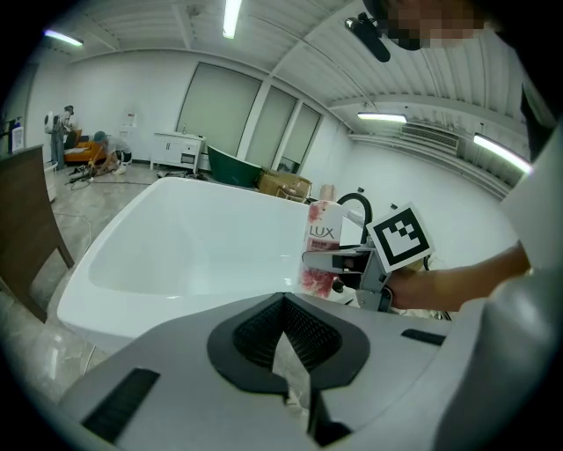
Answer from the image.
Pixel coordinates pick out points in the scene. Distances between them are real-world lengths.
Q: What is the distance between point (354, 218) and point (208, 167), measured point to point?
A: ~383 cm
Q: Of point (293, 104) and point (359, 164), which lies nearer to the camera?
A: point (293, 104)
Q: In terms of depth, which comes first from the camera: point (283, 142) or point (193, 119)?
A: point (193, 119)
Q: What is the depth value of point (316, 112)?
A: ~298 cm
Q: What is the distance between the camera and point (208, 167)?
A: ~282 cm
Q: For the log: distance between point (283, 142) and point (316, 112)?
A: ~133 cm
Q: Are the camera and point (354, 218) more than 200 cm apart? (Y/N)
A: Y
